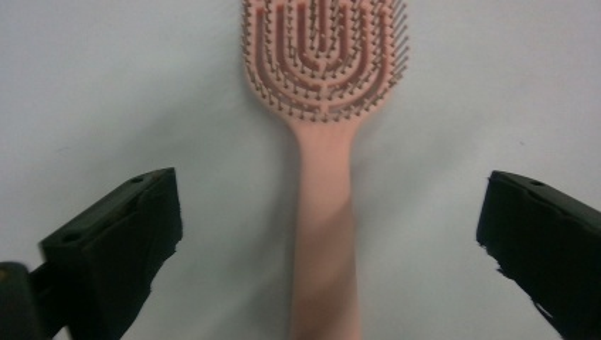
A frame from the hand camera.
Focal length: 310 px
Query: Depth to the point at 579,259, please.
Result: 62 millimeters
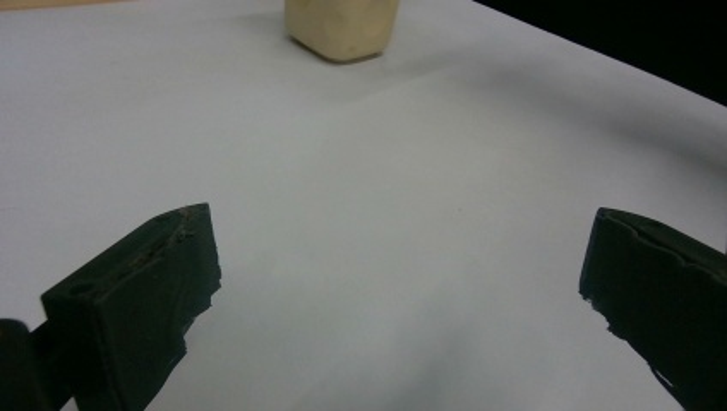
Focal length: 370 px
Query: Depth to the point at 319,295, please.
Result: 164 millimeters
